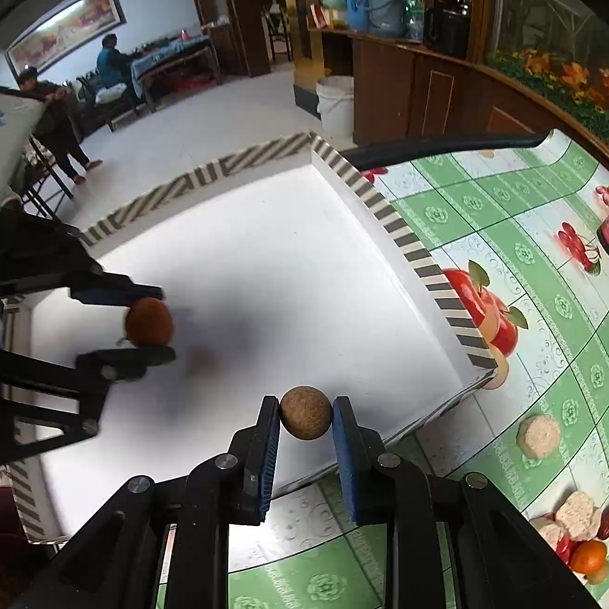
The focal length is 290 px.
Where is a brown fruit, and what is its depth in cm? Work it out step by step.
Location: (304, 406)
Edges: (305, 386), (305, 439)
Size in pixels = 439 - 386 = 53 px
Actual size ≈ 2.2 cm
Distance = focal length × actual size / size in pixels = 290 × 2.2 / 53 = 12.0 cm
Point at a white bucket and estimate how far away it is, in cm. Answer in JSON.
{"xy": [335, 93], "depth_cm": 122.6}
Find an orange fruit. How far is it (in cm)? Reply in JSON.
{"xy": [148, 322], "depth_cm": 14.5}
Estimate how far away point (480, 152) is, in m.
0.249
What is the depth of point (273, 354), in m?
0.171
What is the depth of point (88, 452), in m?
0.154
